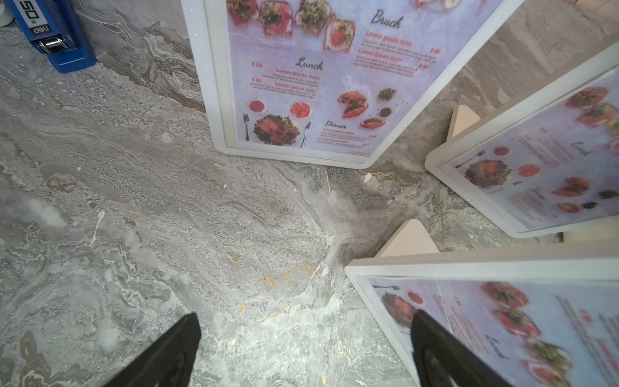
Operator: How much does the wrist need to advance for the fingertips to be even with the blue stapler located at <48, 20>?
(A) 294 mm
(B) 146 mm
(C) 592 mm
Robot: B
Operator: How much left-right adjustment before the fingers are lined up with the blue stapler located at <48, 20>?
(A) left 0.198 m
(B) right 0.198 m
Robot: A
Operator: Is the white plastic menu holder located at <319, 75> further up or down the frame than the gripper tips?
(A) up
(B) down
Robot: A
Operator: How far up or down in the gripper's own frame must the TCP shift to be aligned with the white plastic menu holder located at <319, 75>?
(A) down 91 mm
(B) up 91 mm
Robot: B
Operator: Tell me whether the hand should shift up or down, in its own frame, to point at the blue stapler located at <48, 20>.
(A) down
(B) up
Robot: B
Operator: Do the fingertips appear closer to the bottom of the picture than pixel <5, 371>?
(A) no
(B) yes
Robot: A
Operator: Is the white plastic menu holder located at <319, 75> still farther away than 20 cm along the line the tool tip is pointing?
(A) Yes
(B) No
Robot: B
